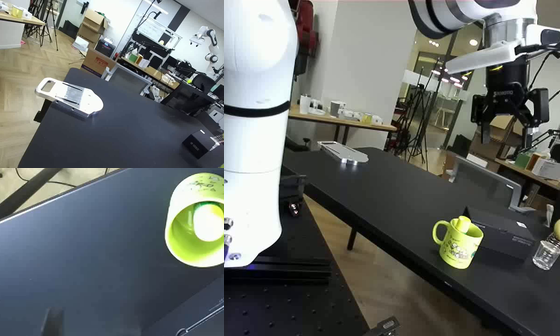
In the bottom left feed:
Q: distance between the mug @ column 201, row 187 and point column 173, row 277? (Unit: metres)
0.179 m
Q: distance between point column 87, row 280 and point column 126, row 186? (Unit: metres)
0.177 m
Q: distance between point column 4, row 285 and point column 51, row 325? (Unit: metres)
0.508 m
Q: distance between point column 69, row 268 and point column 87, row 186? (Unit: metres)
0.147 m
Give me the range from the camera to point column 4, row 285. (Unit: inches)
23.9 in
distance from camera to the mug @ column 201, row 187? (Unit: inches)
15.3 in
